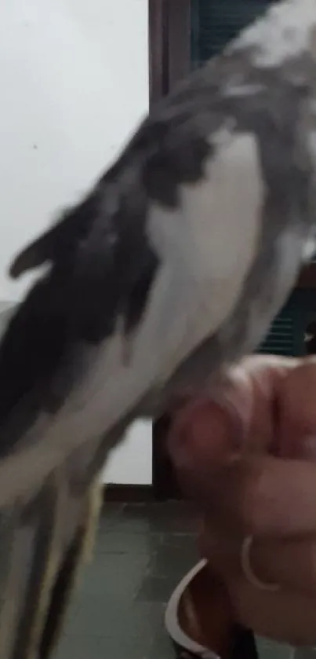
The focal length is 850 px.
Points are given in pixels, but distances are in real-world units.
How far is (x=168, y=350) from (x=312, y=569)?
0.51 feet

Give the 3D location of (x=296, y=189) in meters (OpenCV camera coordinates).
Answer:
(0.04, -0.04, 0.22)

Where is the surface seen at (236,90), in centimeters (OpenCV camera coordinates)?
(2, -6, 22)

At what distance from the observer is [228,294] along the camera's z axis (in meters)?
0.21

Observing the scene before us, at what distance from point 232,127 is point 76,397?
8 centimetres

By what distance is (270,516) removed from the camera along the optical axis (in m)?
0.31

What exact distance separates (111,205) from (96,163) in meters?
1.06

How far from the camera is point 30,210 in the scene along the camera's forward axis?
1.26m

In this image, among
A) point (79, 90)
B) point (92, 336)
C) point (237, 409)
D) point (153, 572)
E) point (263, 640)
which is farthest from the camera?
point (79, 90)

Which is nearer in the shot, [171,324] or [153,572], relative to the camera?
[171,324]

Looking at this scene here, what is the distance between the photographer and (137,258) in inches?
8.1

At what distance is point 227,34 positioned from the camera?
3.98 feet

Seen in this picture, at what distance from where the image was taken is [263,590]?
0.35m

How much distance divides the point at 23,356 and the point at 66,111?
3.56ft

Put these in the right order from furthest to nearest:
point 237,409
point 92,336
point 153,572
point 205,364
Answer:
point 153,572 → point 237,409 → point 205,364 → point 92,336

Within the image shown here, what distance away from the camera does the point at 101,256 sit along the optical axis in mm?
204

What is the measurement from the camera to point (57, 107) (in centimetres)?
124

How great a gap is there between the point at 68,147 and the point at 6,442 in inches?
42.5

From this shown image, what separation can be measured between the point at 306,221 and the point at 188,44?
1.08 m

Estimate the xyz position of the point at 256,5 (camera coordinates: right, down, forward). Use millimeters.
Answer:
(138, -453, 1195)

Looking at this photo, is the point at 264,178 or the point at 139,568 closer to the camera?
the point at 264,178

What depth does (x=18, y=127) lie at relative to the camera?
4.10 ft

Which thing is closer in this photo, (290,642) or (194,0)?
(290,642)
